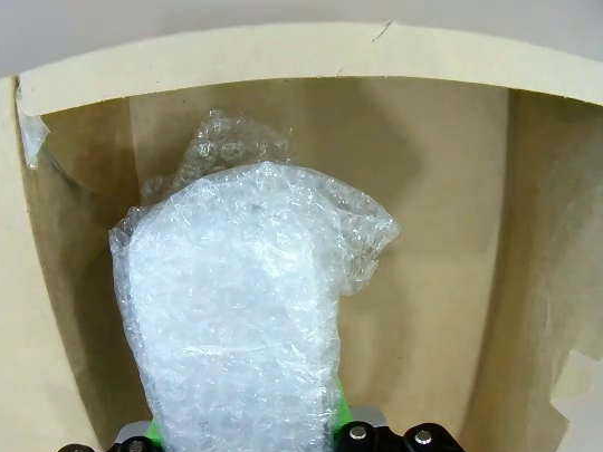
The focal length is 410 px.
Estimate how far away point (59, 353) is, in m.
0.118
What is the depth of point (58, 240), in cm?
11.6
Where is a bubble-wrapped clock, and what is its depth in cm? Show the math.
Location: (233, 345)
Opposite edges: (121, 307), (338, 372)
Apparent span = sqrt((338 - 121)^2 + (372 - 307)^2) = 227 px
Real span ≈ 5.8 cm
Depth = focal length * real span / apparent span = 410 * 5.8 / 227 = 10.5 cm
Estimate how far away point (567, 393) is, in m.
0.128
